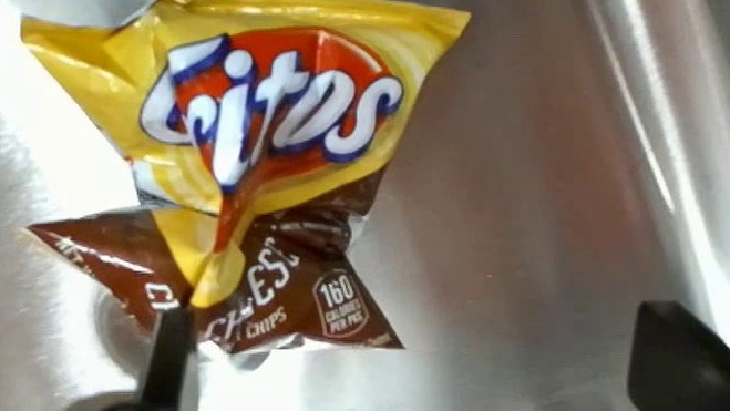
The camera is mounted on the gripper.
proximity winner the spot at pixel (x=664, y=346) vs the spot at pixel (x=158, y=367) ... The spot at pixel (x=158, y=367)
depth reading for the spot at pixel (x=347, y=86) ... 18.2 centimeters
line length the spot at pixel (x=347, y=86) to the spot at pixel (x=495, y=327) ... 10.6 centimeters
the spot at pixel (x=495, y=162) camera depth ... 23.7 centimeters
distance the spot at pixel (x=546, y=122) to the spot at pixel (x=572, y=141) ... 0.9 centimeters
distance camera to the spot at pixel (x=495, y=327) ... 25.5 centimeters
straight-line distance the spot at pixel (x=495, y=162) to the spot at pixel (x=664, y=346) ... 9.3 centimeters
